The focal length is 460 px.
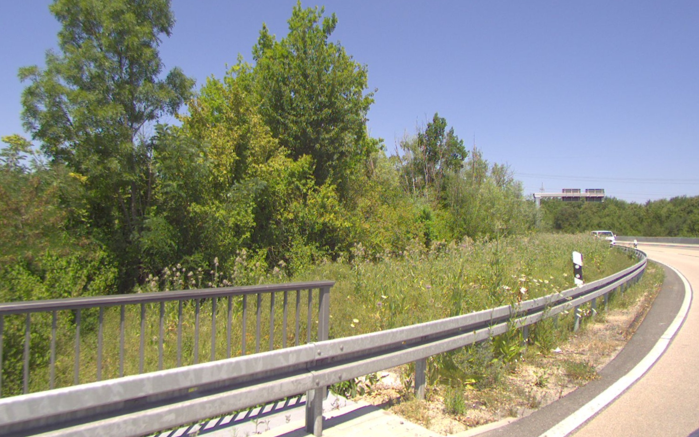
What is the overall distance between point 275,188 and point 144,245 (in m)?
7.06

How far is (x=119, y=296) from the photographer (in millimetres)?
10134

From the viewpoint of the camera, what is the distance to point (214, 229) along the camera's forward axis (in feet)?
35.0

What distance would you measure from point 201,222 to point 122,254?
81.4 inches

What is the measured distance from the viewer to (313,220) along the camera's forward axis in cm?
1502

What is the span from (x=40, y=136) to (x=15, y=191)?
47.4 inches

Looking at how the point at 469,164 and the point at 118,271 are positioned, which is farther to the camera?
the point at 469,164

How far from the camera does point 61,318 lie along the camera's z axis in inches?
306

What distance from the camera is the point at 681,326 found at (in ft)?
28.6

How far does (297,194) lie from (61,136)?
8350mm

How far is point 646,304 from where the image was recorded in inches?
457

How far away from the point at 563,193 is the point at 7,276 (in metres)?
81.4

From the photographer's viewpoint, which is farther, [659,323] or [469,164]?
[469,164]

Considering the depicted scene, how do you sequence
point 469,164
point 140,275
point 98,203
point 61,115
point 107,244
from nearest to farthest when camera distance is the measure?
point 61,115, point 107,244, point 140,275, point 98,203, point 469,164

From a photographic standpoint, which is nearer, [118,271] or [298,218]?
[118,271]

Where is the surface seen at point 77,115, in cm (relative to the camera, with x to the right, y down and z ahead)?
(-537, -198, 877)

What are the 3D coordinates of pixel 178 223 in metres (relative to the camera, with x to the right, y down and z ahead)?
(-4.33, 0.11, 11.38)

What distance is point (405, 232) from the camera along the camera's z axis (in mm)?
20684

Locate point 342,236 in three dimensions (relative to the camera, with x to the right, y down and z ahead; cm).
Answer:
(-28, 58, 1562)

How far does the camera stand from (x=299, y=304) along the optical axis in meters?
9.17

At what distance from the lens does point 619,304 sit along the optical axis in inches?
436

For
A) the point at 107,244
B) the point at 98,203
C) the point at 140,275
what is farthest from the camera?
the point at 98,203

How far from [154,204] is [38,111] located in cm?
321
